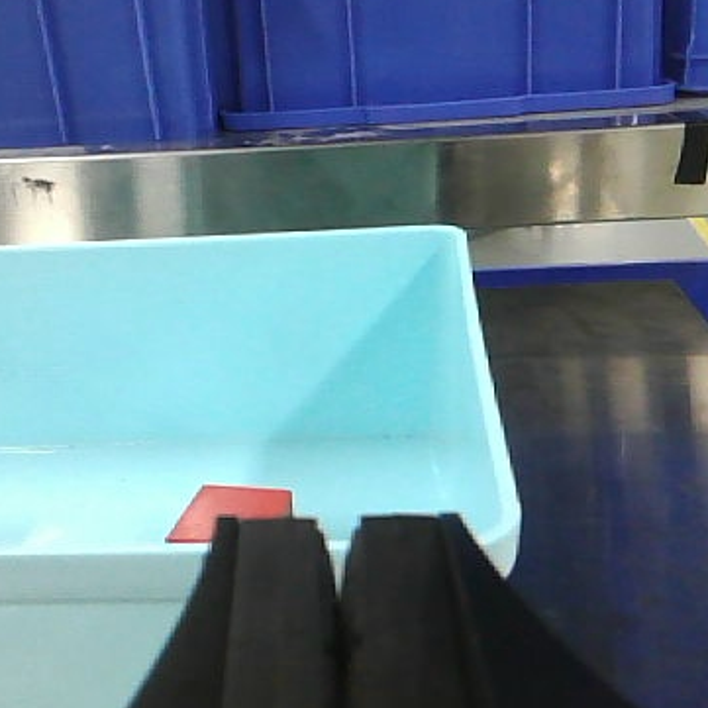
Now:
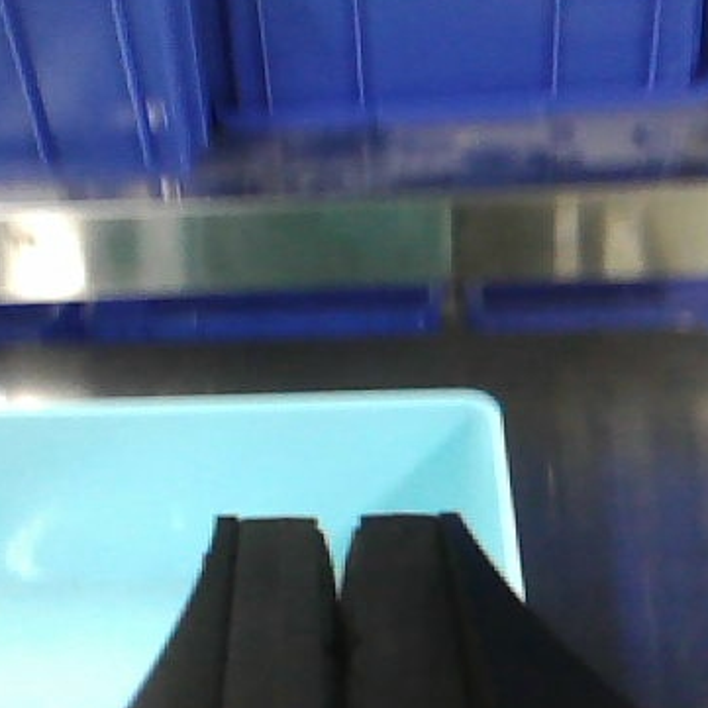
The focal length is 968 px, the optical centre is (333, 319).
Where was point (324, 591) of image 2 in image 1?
on the gripper
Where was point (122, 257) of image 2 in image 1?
[124, 204]
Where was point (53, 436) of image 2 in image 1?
[58, 271]
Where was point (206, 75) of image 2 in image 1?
[212, 64]
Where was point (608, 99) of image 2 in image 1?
[580, 96]
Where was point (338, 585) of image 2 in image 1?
on the gripper
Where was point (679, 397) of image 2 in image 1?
[646, 316]
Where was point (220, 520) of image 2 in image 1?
on the gripper
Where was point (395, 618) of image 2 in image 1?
on the gripper
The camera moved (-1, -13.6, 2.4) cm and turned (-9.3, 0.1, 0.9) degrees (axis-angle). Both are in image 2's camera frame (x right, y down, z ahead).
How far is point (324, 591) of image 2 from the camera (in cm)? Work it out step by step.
Match in image 1: it moves with the camera, so can't triangulate
Depth ≈ 9.7 cm
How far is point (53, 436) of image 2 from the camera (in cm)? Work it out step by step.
Match in image 1: (58, 271)
Lens distortion: small
Without the rotation = (58, 271) rotated by (9.3, -0.1, -0.9) degrees = (48, 115)
Parallax in y = 115 - 436 = -321 px
Pixels from centre = 115 - 319 = -204 px
Depth = (focal length · move down - pixels from centre · move ahead) / parallax = (968 · (-13.6) - (-204) · 2.4) / (-321) = (-13164.8 - (-489.6)) / (-321) = -12675.2 / (-321) = 39.5 cm
